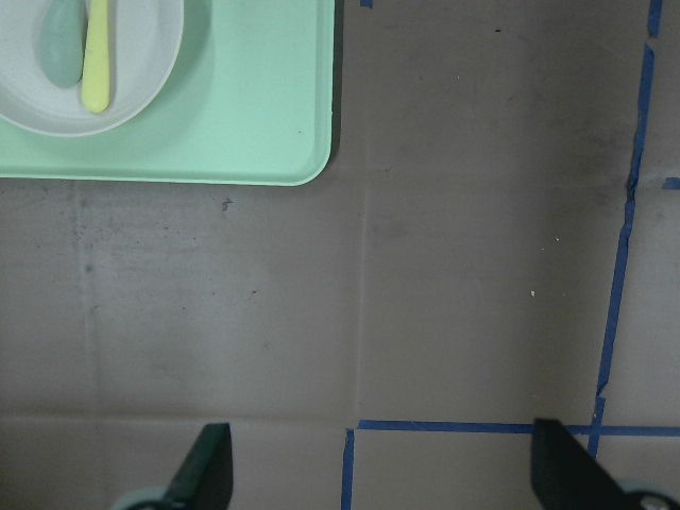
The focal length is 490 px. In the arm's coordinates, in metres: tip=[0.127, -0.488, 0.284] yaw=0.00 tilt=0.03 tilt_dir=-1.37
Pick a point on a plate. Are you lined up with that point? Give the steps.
Plate: pixel (147, 27)
Spot straight below the gripper: (356, 278)
Offset right in the image ~ -0.164 m
Offset up in the image ~ 0.212 m
Image right, in the arm's axes = (cos(yaw), sin(yaw)) = (cos(0.00), sin(0.00)) = (1.000, 0.000)
Image up, in the arm's axes = (-sin(yaw), cos(yaw)) = (0.000, 1.000)
Move = offset right * image right + offset up * image up = -0.164 * (1.000, 0.000) + 0.212 * (0.000, 1.000) = (-0.164, 0.212) m
New position = tip + move = (0.127, -0.488) + (-0.164, 0.212) = (-0.037, -0.276) m
Length of the move = sqrt((-0.164)**2 + 0.212**2) = 0.268 m
Lined up (within 0.02 m)? 0.268 >= 0.02, so no
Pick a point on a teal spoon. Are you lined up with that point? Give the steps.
Teal spoon: pixel (62, 34)
Spot straight below the gripper: (356, 278)
Offset right in the image ~ -0.232 m
Offset up in the image ~ 0.207 m
Image right, in the arm's axes = (cos(yaw), sin(yaw)) = (cos(0.00), sin(0.00)) = (1.000, 0.000)
Image up, in the arm's axes = (-sin(yaw), cos(yaw)) = (0.000, 1.000)
Move = offset right * image right + offset up * image up = -0.232 * (1.000, 0.000) + 0.207 * (0.000, 1.000) = (-0.232, 0.207) m
New position = tip + move = (0.127, -0.488) + (-0.232, 0.207) = (-0.105, -0.281) m
Length of the move = sqrt((-0.232)**2 + 0.207**2) = 0.311 m
Lined up (within 0.02 m)? 0.311 >= 0.02, so no
